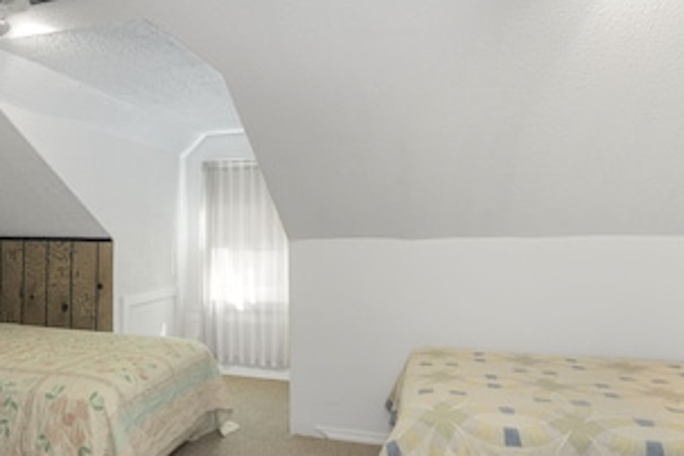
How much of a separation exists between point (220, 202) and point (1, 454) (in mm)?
2896

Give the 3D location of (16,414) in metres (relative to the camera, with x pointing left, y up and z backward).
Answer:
(1.42, -0.81, -2.22)

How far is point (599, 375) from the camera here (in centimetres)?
268

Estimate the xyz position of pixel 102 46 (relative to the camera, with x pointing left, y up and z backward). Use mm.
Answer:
(1262, 940, -2779)

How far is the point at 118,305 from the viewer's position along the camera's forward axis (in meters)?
3.94

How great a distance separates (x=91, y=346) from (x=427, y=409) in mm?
1896

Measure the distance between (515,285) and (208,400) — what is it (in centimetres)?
186

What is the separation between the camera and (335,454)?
3.18m

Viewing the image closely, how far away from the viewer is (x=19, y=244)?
399cm

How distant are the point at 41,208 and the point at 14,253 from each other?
64cm

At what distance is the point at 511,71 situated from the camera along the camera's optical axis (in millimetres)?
2406

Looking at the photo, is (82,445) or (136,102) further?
(136,102)

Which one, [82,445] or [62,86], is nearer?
[82,445]

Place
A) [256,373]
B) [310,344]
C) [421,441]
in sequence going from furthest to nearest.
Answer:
[256,373] > [310,344] > [421,441]

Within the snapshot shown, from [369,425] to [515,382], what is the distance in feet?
3.93

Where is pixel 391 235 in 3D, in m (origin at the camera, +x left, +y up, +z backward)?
(-0.26, -0.06, -3.39)

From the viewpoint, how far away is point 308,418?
3466 mm

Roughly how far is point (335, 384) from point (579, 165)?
5.93 ft

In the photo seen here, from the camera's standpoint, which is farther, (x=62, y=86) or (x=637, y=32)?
(x=62, y=86)

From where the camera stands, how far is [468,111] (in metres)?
2.60

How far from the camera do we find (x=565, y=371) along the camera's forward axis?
2749 millimetres

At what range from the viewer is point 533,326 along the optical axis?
10.7 ft

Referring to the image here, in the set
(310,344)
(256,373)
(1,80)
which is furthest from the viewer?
(256,373)
